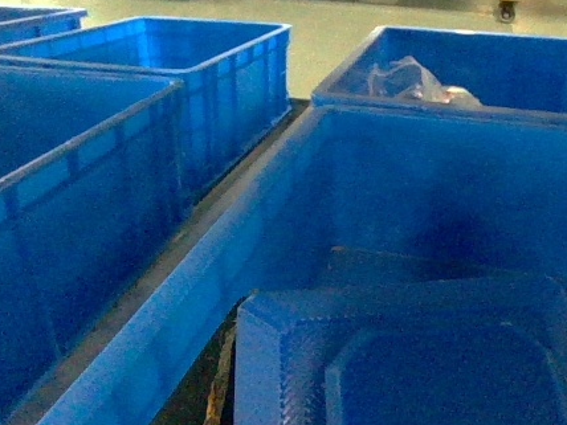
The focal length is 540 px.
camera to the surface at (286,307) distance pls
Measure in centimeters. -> It's roughly 6.9 centimeters from the lens.
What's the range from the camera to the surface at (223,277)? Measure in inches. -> I'd say 12.0 inches.
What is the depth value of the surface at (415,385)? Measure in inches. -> Depth: 2.4 inches.
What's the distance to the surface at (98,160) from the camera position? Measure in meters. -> Approximately 0.474 meters.
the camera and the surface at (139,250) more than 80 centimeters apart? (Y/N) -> N
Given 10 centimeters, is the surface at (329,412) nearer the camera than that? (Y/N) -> Y
